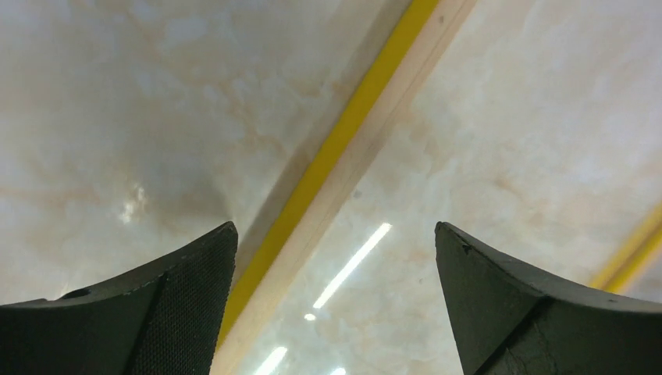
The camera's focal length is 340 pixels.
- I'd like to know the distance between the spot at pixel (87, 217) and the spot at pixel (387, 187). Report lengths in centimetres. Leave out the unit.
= 13.7
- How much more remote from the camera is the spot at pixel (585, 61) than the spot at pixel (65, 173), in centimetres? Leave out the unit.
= 6.7
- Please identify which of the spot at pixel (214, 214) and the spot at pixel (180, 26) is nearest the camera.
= spot at pixel (180, 26)
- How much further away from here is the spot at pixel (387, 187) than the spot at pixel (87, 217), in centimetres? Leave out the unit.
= 4.7
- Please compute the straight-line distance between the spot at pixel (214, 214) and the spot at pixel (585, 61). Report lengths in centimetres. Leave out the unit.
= 22.1
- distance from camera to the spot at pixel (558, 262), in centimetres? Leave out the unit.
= 27.6
